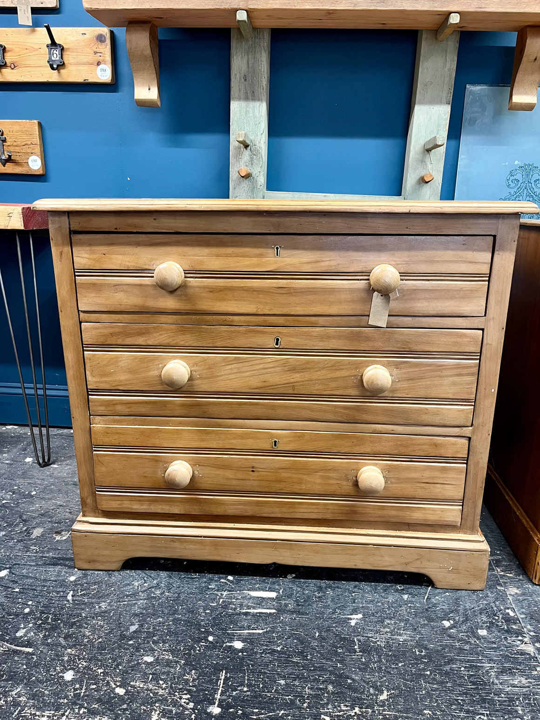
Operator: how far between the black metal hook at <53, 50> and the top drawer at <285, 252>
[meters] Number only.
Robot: 1.0
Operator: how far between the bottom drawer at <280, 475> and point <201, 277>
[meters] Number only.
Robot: 0.5
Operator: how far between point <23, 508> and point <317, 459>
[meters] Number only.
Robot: 0.8
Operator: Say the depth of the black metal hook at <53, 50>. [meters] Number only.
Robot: 1.6
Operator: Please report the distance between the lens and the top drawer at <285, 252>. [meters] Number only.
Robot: 1.2
